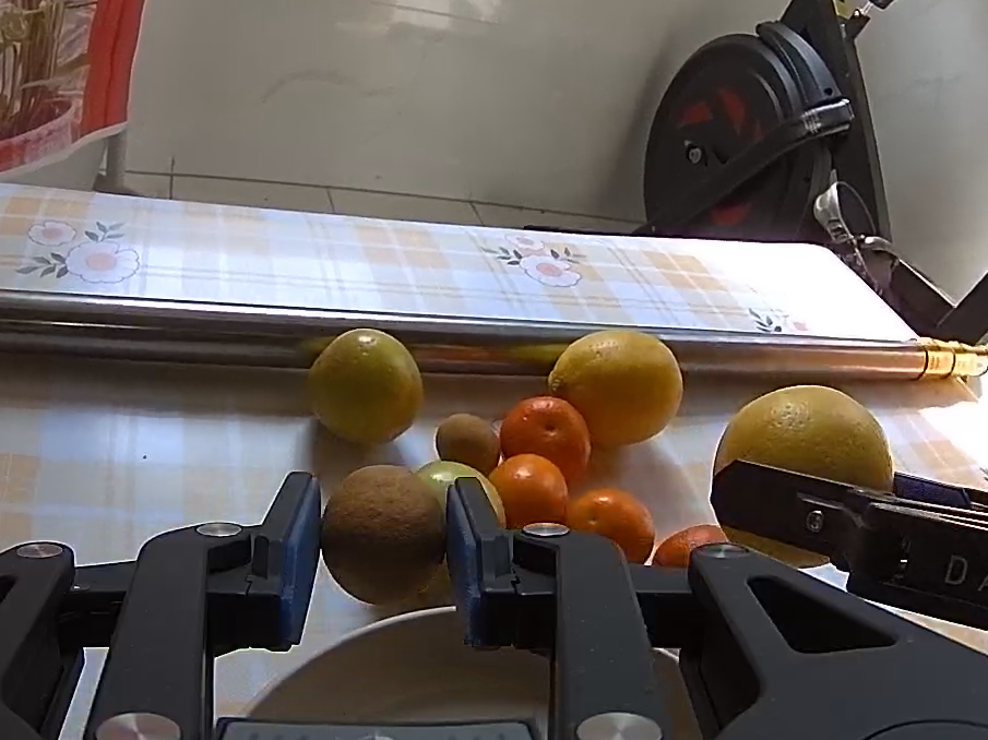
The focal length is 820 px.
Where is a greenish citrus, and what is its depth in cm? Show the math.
Position in the image: (367, 384)
Edge pixels: (325, 347), (407, 429)
Size in pixels = sqrt((407 - 325)**2 + (429 - 347)**2) = 116 px
True size ~ 4.7 cm
Depth = focal length * true size / size in pixels = 820 * 4.7 / 116 = 33.2 cm
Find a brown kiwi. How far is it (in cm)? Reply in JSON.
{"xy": [383, 532], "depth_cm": 13.9}
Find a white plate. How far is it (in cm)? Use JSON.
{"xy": [394, 666], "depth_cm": 23.8}
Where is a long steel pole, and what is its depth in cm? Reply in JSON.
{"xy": [176, 317], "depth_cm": 34.8}
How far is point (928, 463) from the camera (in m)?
0.416
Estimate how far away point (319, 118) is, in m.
1.495
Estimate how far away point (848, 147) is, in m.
1.058
